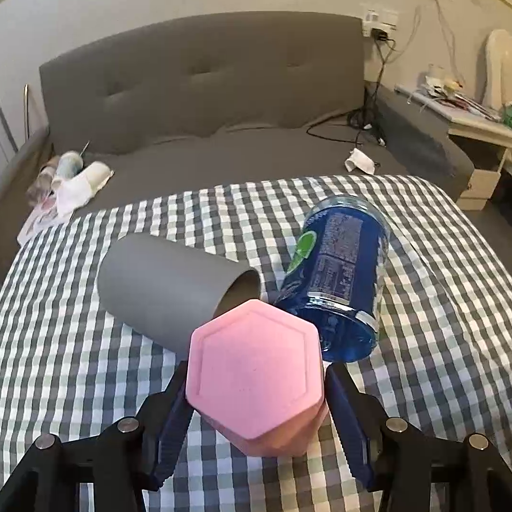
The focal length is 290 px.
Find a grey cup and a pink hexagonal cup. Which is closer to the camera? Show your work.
Grey cup: pixel (166, 287), depth: about 16.1 cm
Pink hexagonal cup: pixel (254, 377), depth: about 9.6 cm
Compare the depths: 9.6 < 16.1
Closer to the camera: pink hexagonal cup
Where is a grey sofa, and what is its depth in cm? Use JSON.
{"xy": [214, 91], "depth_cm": 79.1}
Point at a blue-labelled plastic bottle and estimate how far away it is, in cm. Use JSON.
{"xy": [338, 278], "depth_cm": 16.1}
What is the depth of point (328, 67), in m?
0.768
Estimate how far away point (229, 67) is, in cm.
74.0
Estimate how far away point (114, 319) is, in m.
0.224
